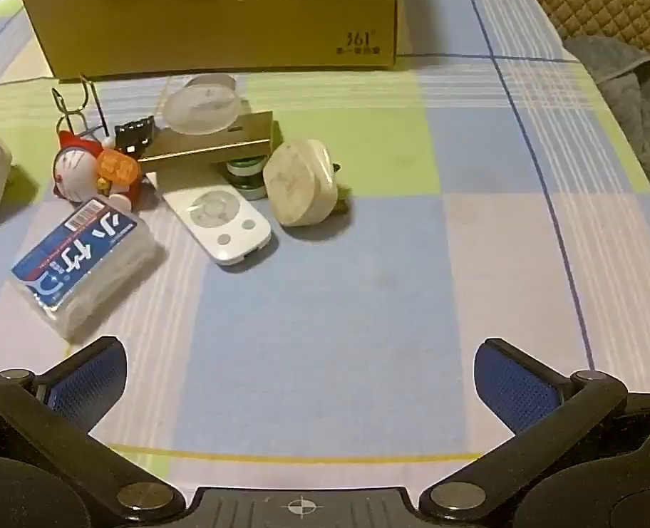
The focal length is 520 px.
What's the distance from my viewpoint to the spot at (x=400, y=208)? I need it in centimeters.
Looks like 33.9 cm.
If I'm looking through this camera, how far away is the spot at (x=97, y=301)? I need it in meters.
It's roughly 0.295 m from the lens.
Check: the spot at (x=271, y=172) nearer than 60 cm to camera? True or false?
True.
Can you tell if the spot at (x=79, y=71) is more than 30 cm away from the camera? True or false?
True.
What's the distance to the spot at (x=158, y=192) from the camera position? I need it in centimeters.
Roughly 36.0 cm from the viewpoint.
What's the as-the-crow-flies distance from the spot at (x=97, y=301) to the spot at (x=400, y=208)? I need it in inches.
It's about 7.7 in.
